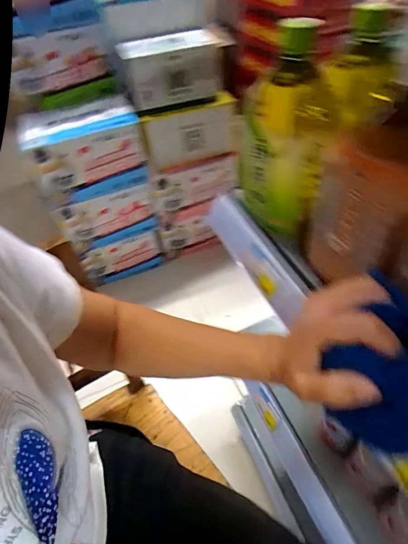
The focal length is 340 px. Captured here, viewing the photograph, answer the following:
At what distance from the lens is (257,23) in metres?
1.34

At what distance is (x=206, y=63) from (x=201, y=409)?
1114mm

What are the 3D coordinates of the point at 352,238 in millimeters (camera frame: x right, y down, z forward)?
(125, -28, 289)

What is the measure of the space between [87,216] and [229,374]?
1088mm

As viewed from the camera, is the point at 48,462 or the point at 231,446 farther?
the point at 231,446

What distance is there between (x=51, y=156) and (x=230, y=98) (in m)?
0.65

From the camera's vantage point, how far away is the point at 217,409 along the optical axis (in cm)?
112.1

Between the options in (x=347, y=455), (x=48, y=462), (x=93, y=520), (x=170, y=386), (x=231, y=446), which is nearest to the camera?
(x=48, y=462)

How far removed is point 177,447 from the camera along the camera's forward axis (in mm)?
641

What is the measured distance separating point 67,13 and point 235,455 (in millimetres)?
1406

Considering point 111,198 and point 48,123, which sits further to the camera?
point 111,198

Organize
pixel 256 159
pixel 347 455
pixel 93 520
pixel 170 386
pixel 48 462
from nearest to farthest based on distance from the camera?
1. pixel 48 462
2. pixel 256 159
3. pixel 93 520
4. pixel 347 455
5. pixel 170 386

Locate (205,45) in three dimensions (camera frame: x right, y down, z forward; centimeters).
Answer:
(0.4, -72.7, 110.4)

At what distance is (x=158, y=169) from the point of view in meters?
1.28

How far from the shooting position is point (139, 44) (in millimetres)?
1089

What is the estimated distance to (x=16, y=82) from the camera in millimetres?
1095

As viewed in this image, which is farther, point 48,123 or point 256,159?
point 48,123

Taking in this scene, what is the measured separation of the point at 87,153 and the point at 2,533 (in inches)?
42.43

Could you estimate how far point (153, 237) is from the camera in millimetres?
1486

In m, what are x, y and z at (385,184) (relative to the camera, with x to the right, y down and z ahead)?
(0.126, -0.061, 0.240)

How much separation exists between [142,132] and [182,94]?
191 millimetres

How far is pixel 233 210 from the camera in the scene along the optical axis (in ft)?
1.46

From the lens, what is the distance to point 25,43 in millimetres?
1036
